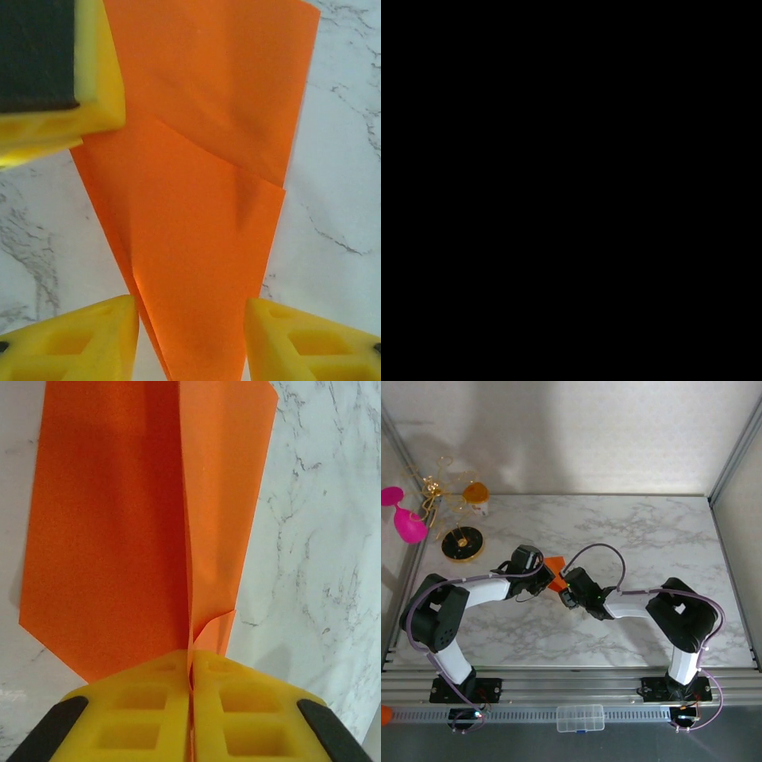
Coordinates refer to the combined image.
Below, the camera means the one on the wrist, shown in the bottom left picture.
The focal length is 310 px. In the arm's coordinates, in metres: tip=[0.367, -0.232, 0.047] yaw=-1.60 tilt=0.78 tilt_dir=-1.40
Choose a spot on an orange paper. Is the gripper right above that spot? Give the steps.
Orange paper: at (111, 532)
Where the gripper would land: (133, 625)
Offset right in the picture ≈ -0.005 m
Offset up in the picture ≈ 0.036 m
Picture right, in the arm's axes = (cos(yaw), sin(yaw)) = (cos(-1.60), sin(-1.60)) = (-0.029, -1.000)
Picture up, in the arm's axes = (-sin(yaw), cos(yaw)) = (1.000, -0.029)
Move = offset right × picture right + offset up × picture up = -0.005 × (-0.029, -1.000) + 0.036 × (1.000, -0.029) = (0.036, 0.004) m
Target = tip + move = (0.367, -0.232) + (0.036, 0.004) = (0.403, -0.228) m
Distance to move = √(0.036² + 0.004²) = 0.036 m
Lined up (within 0.02 m)? 0.036 ≥ 0.02, so no
